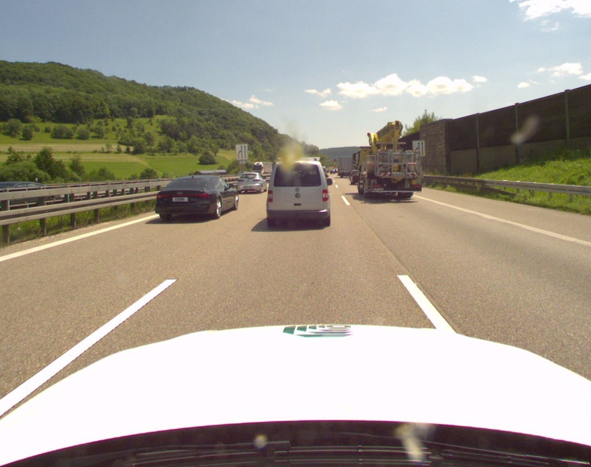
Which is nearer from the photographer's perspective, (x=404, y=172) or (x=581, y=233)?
(x=581, y=233)

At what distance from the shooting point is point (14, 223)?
9897 mm

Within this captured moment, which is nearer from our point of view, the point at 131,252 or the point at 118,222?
the point at 131,252

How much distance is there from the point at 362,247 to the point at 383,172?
11031mm

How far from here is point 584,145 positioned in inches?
855

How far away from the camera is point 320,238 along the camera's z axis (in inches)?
372

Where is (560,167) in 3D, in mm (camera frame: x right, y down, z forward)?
(13990, -3418, 21272)

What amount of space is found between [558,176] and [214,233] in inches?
722

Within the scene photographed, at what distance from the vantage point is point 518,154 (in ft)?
93.8

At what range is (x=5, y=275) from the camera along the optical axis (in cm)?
669

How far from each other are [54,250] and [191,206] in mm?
4171

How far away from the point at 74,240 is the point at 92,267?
11.3 ft

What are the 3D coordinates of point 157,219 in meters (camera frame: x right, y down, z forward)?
(-4.29, -0.50, 13.28)

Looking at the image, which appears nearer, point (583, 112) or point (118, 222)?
point (118, 222)

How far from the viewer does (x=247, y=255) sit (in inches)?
306

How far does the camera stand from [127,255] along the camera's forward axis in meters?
8.06

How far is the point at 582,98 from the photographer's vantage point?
2176 centimetres

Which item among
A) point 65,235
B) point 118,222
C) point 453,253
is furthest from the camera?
point 118,222

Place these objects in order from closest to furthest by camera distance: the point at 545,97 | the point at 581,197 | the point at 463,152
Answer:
the point at 581,197
the point at 545,97
the point at 463,152

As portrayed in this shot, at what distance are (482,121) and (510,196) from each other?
16.1 m

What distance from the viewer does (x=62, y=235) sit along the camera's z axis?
11351mm

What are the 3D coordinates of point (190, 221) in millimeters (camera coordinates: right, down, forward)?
(-3266, -424, 13226)

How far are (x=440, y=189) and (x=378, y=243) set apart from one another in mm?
21325
